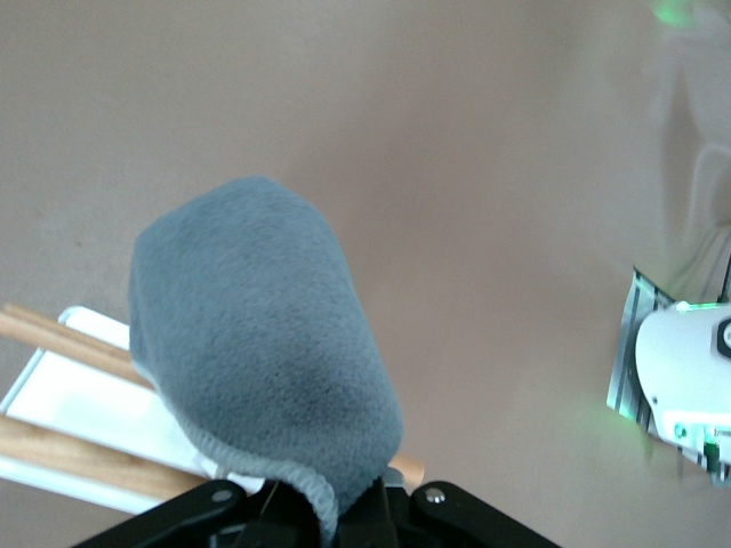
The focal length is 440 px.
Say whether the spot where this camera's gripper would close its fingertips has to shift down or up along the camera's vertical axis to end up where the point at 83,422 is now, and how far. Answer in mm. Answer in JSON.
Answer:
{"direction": "down", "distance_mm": 31}

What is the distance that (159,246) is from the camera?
136 millimetres

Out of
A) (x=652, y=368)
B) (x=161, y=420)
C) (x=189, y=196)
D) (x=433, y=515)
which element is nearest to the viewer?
(x=433, y=515)

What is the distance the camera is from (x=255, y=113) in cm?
39.2

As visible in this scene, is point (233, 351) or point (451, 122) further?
point (451, 122)

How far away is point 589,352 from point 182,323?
1.621ft

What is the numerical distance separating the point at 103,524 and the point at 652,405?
55.2cm

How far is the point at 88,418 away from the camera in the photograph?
286mm

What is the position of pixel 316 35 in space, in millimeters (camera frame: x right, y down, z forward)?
(-52, -245, 442)

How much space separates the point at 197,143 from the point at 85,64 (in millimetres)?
98

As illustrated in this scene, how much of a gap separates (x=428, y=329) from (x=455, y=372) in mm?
48

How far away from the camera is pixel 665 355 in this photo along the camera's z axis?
1.643ft

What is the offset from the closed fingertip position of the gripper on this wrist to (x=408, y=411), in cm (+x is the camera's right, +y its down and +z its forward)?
(4.5, 5.4, 22.3)

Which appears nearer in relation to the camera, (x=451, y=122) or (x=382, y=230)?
(x=382, y=230)

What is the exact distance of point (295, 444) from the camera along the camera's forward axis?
0.11 metres

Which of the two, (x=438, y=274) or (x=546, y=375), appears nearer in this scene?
(x=438, y=274)

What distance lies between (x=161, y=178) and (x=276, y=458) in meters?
0.30

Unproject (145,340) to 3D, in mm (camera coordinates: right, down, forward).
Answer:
(-66, 18, 130)

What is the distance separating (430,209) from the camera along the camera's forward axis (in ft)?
1.48

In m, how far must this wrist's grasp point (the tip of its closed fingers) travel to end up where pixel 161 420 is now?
0.20

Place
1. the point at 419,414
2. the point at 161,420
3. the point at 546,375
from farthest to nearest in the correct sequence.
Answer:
1. the point at 546,375
2. the point at 419,414
3. the point at 161,420

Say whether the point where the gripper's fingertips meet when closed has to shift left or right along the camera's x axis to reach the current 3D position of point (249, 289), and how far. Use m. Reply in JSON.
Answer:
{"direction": "left", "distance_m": 0.023}

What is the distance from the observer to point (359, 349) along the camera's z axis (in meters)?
0.12

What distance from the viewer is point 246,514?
0.11 meters

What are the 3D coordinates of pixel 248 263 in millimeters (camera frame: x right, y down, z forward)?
(-34, -5, 126)

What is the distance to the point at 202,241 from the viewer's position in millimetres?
132

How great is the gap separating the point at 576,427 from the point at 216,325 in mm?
461
